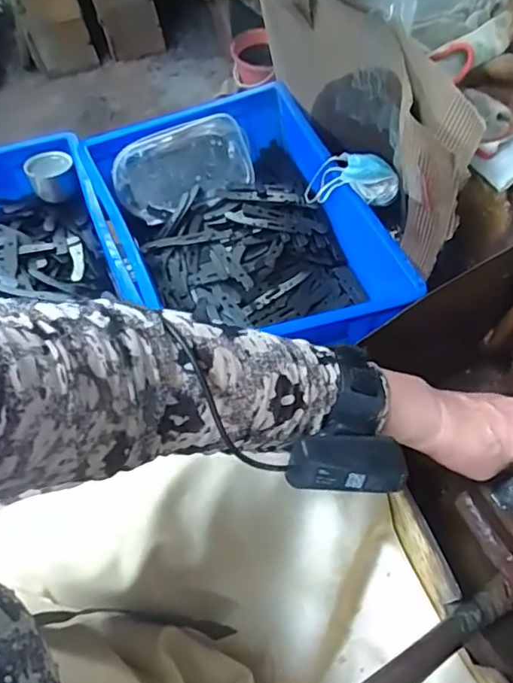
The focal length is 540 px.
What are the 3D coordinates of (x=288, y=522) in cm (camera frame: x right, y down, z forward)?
(2.6, 14.2, 42.3)

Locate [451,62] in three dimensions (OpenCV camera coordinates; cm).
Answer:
(18.9, -26.9, 51.2)

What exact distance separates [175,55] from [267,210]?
162.2 cm

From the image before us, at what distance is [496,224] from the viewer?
56.4 centimetres

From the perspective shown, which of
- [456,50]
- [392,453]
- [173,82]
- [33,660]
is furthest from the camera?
[173,82]

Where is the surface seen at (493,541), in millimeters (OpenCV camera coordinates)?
(181, 152, 393)

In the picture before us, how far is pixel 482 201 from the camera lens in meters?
0.58

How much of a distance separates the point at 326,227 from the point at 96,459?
22.31 inches

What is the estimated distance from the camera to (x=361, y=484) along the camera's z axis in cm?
32.6

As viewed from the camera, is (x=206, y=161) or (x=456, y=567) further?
(x=206, y=161)

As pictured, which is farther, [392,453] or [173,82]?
[173,82]

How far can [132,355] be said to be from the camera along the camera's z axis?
0.27 metres

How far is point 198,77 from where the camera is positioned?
2125mm

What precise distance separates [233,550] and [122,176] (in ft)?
1.81

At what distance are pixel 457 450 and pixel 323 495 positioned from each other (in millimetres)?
109

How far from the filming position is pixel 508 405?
1.331 ft

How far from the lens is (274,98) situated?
817 millimetres

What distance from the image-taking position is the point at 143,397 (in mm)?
274

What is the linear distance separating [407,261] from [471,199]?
0.319 ft

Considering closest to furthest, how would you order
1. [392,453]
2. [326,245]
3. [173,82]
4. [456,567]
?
[392,453]
[456,567]
[326,245]
[173,82]

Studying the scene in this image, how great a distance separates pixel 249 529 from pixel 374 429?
141mm

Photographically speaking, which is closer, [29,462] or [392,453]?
[29,462]

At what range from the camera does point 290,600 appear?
0.42 m
